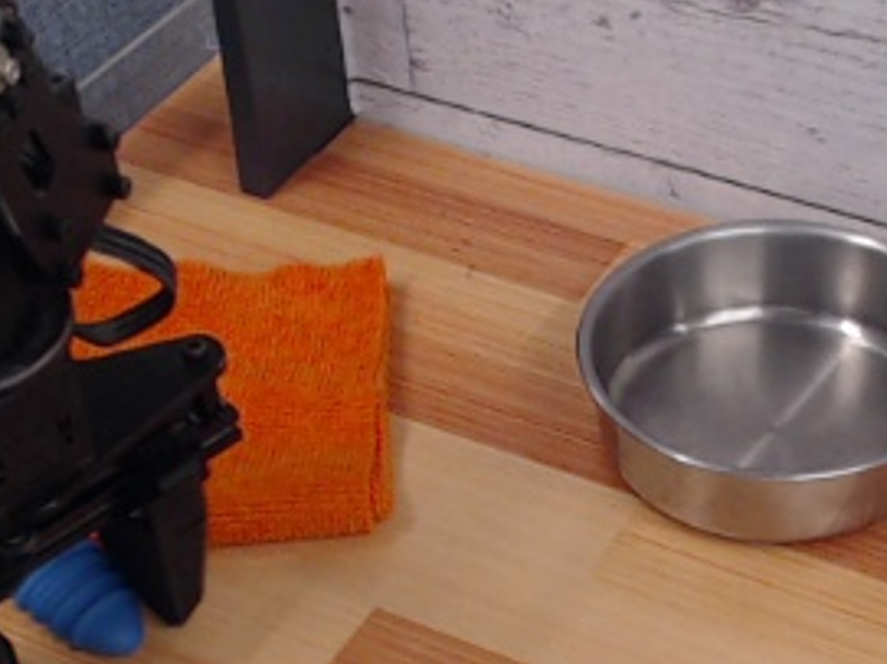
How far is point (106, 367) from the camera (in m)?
0.43
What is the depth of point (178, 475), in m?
0.43
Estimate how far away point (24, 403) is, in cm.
38.7
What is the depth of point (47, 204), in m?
0.35
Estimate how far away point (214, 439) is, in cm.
44.8
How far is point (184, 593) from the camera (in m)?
0.46
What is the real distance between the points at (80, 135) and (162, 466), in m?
0.09
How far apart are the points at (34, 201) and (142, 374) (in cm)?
8.7
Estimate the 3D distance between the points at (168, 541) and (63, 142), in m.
0.12
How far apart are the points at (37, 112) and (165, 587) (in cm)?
14.3
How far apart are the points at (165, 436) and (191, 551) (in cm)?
3.1
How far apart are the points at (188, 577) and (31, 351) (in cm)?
9.7
